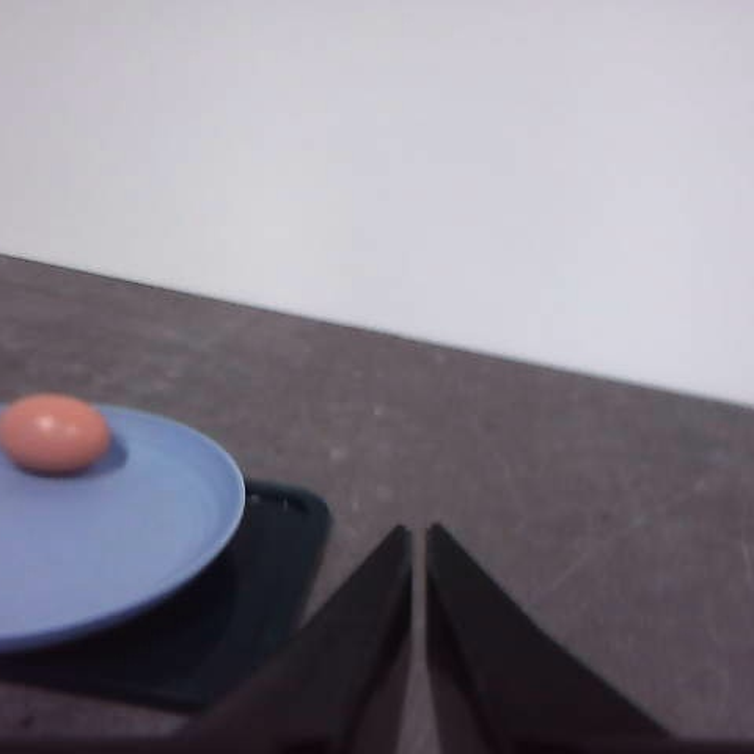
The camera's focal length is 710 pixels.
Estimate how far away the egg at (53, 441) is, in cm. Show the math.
Actual span ≈ 4.3 cm
Endpoints: (53, 395), (53, 473)
Apparent span = 473 - 395 = 78 px
Depth = focal length * actual span / apparent span = 710 * 4.3 / 78 = 39.1 cm
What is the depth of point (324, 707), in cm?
6.9
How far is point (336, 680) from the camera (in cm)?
7.4
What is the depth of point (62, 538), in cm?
35.5
